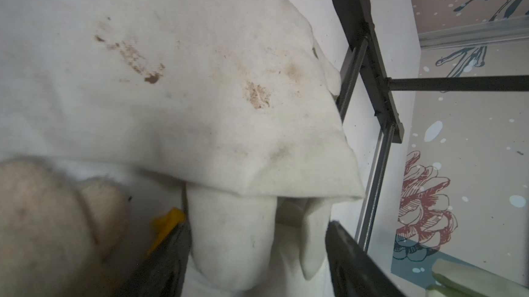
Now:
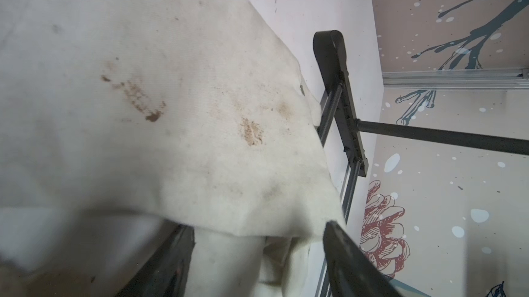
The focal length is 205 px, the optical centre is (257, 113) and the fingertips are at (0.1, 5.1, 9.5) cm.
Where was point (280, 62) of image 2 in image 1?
[288, 24]
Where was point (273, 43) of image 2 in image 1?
[278, 3]
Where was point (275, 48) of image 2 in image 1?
[281, 8]
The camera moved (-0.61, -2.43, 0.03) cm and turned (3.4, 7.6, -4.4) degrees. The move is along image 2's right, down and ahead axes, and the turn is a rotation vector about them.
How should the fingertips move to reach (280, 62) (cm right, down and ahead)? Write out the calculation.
In image 1: (288, 24)
Lens distortion: small, but non-square pixels can throw off triangulation
Depth by eye ≈ 16.4 cm
Right of the camera ≈ 1.9 cm
Down from the camera ≈ -3.8 cm
Offset = (right, down, depth) - fingertips = (1.9, -3.8, 16.4) - (0.1, 5.1, 9.5) = (1.8, -8.9, 6.9) cm
Between the fingers? no
